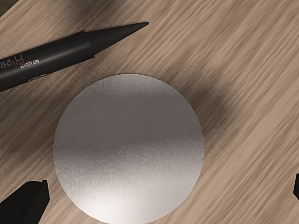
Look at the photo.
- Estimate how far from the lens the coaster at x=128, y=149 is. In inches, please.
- 7.3in
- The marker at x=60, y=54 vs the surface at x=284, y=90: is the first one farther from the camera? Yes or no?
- no
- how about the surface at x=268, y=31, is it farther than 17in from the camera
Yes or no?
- no
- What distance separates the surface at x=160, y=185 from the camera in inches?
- 7.4in
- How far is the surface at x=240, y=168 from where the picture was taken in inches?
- 8.0in
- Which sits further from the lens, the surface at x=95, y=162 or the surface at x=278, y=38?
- the surface at x=278, y=38
